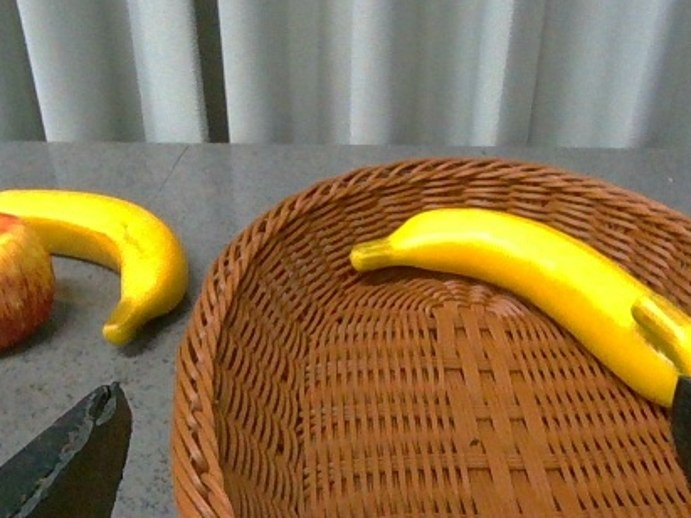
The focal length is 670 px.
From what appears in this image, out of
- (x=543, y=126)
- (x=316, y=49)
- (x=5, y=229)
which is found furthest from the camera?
(x=543, y=126)

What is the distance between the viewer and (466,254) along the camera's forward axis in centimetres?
37.2

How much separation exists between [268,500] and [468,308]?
0.173m

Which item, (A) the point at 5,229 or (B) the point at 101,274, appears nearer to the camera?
(A) the point at 5,229

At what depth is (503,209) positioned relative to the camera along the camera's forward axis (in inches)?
16.06

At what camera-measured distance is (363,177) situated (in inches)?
15.60

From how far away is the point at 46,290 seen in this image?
35.6 cm

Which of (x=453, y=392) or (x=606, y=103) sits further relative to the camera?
(x=606, y=103)

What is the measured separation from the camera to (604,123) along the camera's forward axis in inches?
25.29

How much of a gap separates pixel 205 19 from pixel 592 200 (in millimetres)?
373

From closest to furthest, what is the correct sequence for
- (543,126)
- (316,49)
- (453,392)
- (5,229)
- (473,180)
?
(453,392), (5,229), (473,180), (316,49), (543,126)

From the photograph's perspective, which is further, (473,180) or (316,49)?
(316,49)

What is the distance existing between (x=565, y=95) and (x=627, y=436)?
1.394 feet

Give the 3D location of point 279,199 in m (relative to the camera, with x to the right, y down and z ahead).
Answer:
(-0.051, -0.047, 0.523)

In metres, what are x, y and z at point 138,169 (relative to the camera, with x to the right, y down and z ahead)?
(-0.179, -0.078, 0.571)

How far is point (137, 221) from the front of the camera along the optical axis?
0.398 metres

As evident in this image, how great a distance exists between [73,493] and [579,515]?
22.8 cm

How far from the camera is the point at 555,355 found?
34.1cm

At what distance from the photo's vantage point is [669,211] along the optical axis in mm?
360

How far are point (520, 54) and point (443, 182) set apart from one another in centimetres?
25.7

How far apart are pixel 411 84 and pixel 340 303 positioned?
32.4 cm

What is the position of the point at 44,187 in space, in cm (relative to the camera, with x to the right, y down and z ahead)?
(-24.4, -5.8, 53.3)

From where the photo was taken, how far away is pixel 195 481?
0.199 metres
